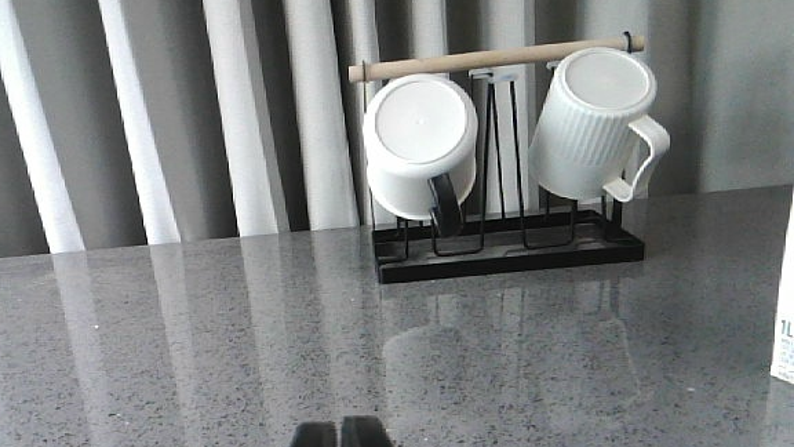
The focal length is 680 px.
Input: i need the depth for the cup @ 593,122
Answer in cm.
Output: 50.4 centimeters
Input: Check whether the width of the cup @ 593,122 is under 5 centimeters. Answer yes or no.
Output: no
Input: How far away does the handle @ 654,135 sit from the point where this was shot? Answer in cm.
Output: 49.5 centimeters
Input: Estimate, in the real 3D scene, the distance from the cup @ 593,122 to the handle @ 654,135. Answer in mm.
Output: 43 millimeters
